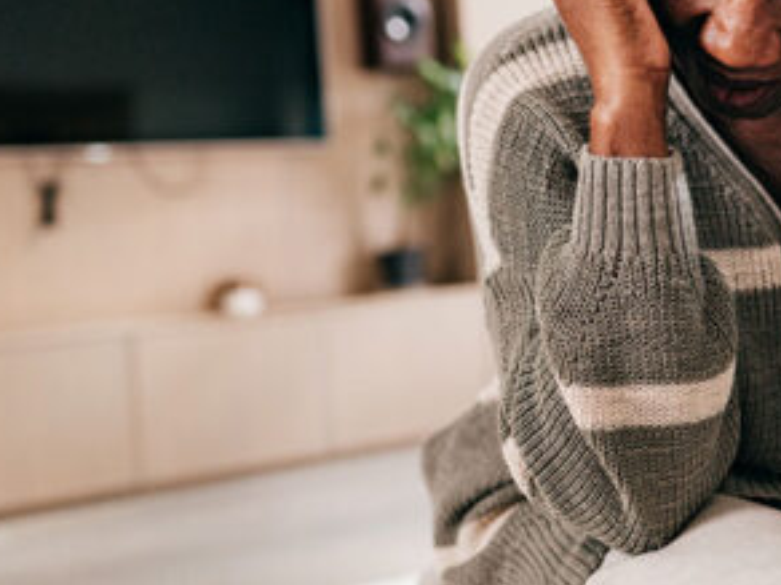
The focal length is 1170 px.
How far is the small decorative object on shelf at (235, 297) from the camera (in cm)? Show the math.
Edge pixels: (209, 300), (268, 300)
Real size ≈ 16.5 cm
Size in the image = 268 - 209 = 59 px
Distance = focal length × real size / size in the image = 1170 × 16.5 / 59 = 327.2 cm
